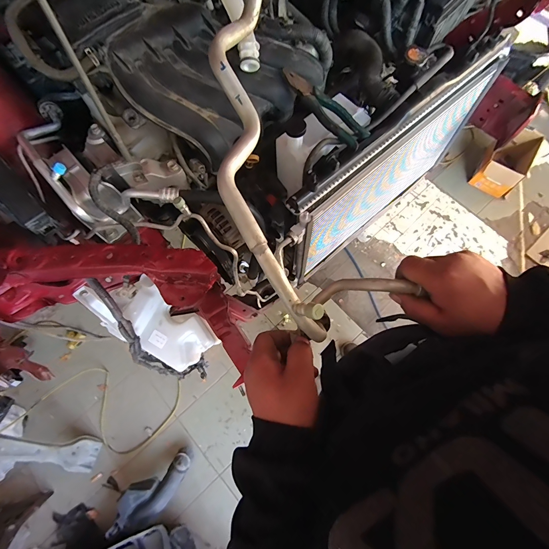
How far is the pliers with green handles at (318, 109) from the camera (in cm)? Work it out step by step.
Edges: (283, 68), (359, 142)
Actual size ≈ 19.9 cm
Size in pixels = √((359 − 283)² + (142 − 68)²) = 106 px
Focal length ≈ 300 px
Depth = focal length × actual size ÷ size in pixels = 300 × 19.9 ÷ 106 = 56.3 cm
